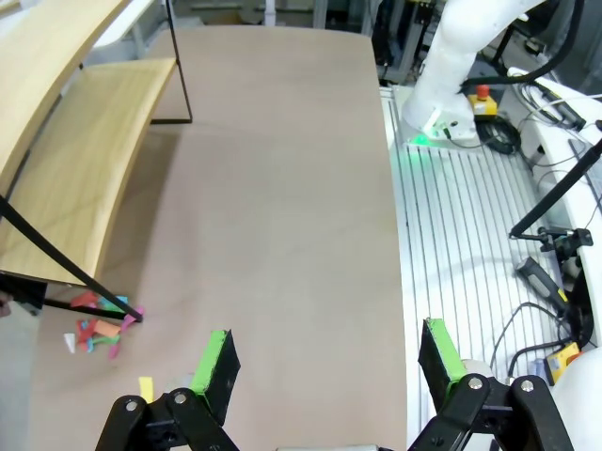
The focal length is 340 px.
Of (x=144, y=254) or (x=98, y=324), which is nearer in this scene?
(x=98, y=324)

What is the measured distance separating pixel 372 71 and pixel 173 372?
2.525ft

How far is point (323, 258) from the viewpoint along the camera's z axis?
532 mm

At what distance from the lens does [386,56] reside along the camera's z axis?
1.934m

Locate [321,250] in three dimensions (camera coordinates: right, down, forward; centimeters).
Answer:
(2.4, 2.9, 53.9)

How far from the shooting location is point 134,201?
55.4 cm

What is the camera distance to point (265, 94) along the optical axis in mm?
696

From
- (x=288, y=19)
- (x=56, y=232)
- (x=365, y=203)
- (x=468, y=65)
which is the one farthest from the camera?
(x=288, y=19)

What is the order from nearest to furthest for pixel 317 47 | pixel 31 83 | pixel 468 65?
pixel 31 83 < pixel 468 65 < pixel 317 47

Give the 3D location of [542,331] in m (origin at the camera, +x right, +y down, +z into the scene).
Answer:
(0.545, 0.229, 0.632)

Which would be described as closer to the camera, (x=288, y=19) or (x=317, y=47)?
(x=317, y=47)

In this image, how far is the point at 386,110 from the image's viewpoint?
903 millimetres

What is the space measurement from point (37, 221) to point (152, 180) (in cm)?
25.3

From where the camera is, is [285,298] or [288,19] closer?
[285,298]

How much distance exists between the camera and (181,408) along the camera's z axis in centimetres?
8.7

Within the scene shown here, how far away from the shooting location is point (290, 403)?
42.9cm

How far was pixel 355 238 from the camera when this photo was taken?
553 millimetres

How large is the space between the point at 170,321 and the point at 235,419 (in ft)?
0.558

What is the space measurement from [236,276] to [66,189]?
0.280m

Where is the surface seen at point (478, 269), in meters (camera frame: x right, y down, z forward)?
(0.388, 0.084, 0.700)

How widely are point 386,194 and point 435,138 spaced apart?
36.8 centimetres

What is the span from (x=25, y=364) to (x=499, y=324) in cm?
169.1

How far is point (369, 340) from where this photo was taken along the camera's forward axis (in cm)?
47.8
